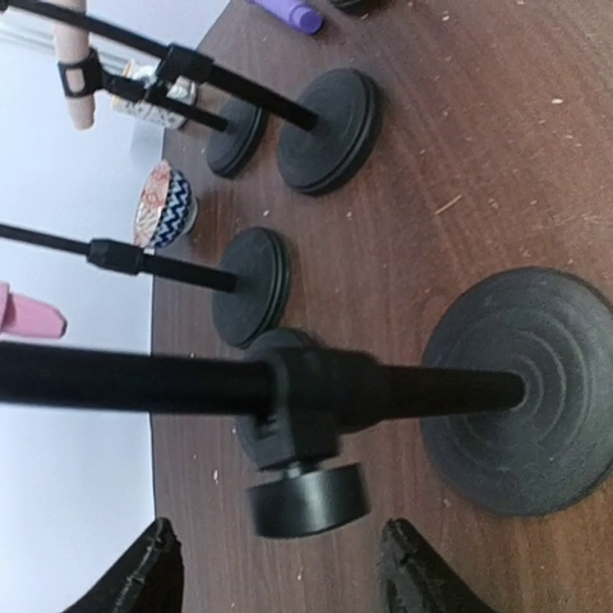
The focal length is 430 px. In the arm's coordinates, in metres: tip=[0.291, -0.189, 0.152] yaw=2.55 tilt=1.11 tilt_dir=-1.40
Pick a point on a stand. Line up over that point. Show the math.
Stand: at (333, 124)
Where the gripper would land: (506, 486)
Error right in the image ~ -0.091 m
Error up in the image ~ 0.246 m
Image right, in the arm's axes = (cos(yaw), sin(yaw)) = (cos(2.55), sin(2.55)) = (-0.830, 0.558)
Image up, in the arm's axes = (-sin(yaw), cos(yaw)) = (-0.558, -0.830)
Move = error right * image right + error up * image up = -0.091 * (-0.830, 0.558) + 0.246 * (-0.558, -0.830) = (-0.062, -0.255) m
Goal = tip + move = (0.291, -0.189) + (-0.062, -0.255) = (0.229, -0.444) m
Length of the move = sqrt((-0.062)**2 + (-0.255)**2) = 0.262 m
Lined up already (within 0.02 m)? 0.262 >= 0.02, so no
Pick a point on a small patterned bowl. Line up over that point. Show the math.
Small patterned bowl: at (169, 207)
Where the gripper would land: (506, 486)
Error right in the image ~ -0.327 m
Error up in the image ~ 0.278 m
Image right, in the arm's axes = (cos(yaw), sin(yaw)) = (cos(2.55), sin(2.55)) = (-0.830, 0.558)
Image up, in the arm's axes = (-sin(yaw), cos(yaw)) = (-0.558, -0.830)
Move = error right * image right + error up * image up = -0.327 * (-0.830, 0.558) + 0.278 * (-0.558, -0.830) = (0.116, -0.413) m
Goal = tip + move = (0.291, -0.189) + (0.116, -0.413) = (0.407, -0.602) m
Length of the move = sqrt(0.116**2 + (-0.413)**2) = 0.429 m
Lined up already (within 0.02 m)? 0.429 >= 0.02, so no
